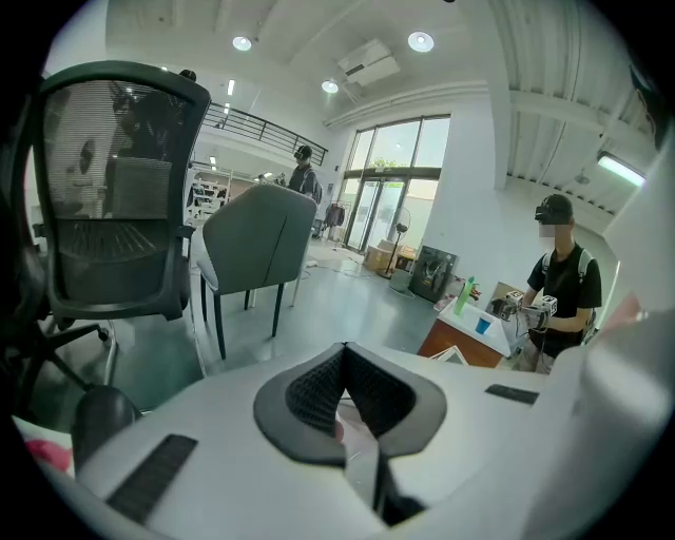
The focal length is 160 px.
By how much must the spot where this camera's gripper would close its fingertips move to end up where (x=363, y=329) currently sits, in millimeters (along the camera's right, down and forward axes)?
(187, 454, 1107)

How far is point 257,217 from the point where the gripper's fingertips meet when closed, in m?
0.467

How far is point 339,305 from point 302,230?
1.027 meters

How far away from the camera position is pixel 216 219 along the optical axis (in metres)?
0.394

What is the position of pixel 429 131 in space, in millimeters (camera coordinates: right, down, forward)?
(2189, -3269, 2827)

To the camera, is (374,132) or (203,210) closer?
(203,210)

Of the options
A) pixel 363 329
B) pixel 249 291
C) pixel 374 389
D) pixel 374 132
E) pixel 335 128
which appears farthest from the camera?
pixel 335 128

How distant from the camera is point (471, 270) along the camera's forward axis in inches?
92.73

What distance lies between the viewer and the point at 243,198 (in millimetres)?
386

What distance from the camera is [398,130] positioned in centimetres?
337.1

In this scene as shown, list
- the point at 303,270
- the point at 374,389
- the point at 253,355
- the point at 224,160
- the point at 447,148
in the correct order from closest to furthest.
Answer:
the point at 374,389 → the point at 253,355 → the point at 303,270 → the point at 447,148 → the point at 224,160

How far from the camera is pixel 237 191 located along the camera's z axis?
3.904 metres

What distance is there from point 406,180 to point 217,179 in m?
5.069

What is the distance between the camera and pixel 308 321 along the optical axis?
44.68 inches

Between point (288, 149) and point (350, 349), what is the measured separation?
5.405 m

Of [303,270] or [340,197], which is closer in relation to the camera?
[303,270]

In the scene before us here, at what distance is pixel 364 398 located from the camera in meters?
0.080

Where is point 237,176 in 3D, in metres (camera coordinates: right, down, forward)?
(-2.953, -2.629, 3.822)

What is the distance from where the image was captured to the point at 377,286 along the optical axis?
2307 mm

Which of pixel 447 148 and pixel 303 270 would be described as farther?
pixel 447 148

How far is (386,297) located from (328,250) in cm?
210.2

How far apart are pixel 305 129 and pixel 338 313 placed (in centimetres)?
539.1

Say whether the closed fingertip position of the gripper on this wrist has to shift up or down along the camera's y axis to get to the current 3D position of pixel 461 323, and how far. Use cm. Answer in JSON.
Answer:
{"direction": "down", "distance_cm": 24.3}

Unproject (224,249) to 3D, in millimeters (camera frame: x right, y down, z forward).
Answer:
(-356, -53, 430)

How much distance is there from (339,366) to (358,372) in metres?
0.013

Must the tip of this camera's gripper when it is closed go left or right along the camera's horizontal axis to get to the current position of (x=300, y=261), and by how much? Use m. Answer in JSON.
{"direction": "left", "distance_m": 0.186}

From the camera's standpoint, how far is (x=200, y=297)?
0.935 metres
